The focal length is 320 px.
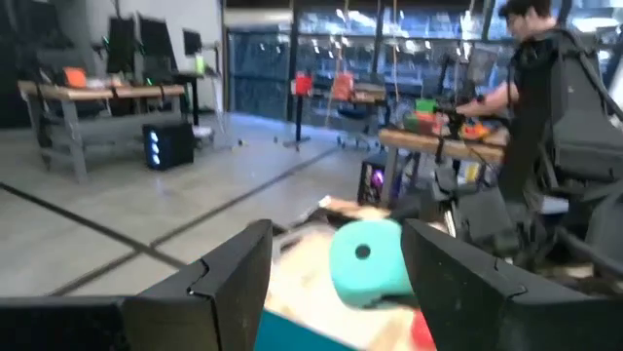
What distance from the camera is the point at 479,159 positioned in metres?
1.622

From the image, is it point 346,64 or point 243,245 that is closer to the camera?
point 243,245

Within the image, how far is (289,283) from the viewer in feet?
1.773

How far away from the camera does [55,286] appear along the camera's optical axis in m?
1.675

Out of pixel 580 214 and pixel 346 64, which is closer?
pixel 580 214

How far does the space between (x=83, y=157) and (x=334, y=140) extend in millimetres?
3384

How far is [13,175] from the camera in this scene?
9.759 feet

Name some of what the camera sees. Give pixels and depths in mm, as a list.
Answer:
- cyan die [370, 258]: 323 mm

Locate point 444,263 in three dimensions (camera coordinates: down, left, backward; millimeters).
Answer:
(22, -33, -79)

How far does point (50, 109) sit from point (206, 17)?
2.847 meters

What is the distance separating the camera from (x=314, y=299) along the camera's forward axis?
507mm

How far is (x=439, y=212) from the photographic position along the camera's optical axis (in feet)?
1.153

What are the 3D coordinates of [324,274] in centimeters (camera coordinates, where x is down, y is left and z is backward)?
(17.2, -2.0, -56.6)

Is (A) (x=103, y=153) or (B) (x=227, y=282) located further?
(A) (x=103, y=153)

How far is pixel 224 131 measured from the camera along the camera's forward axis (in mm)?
5164

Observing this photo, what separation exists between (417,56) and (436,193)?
4.555 metres

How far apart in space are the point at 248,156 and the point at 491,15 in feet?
11.593

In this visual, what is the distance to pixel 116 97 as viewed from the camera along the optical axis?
3.174m
